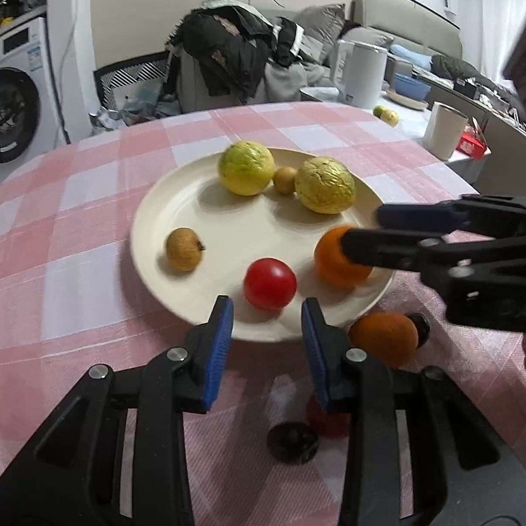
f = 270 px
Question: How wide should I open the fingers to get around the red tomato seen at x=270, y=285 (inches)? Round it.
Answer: approximately 1 in

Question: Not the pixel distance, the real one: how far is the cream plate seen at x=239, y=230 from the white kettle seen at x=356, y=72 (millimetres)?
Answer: approximately 768 mm

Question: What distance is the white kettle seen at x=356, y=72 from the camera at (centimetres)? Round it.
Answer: approximately 69 cm

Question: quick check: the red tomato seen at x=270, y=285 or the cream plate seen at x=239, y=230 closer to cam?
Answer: the red tomato

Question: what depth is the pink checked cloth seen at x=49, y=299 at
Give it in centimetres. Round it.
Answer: approximately 15 cm

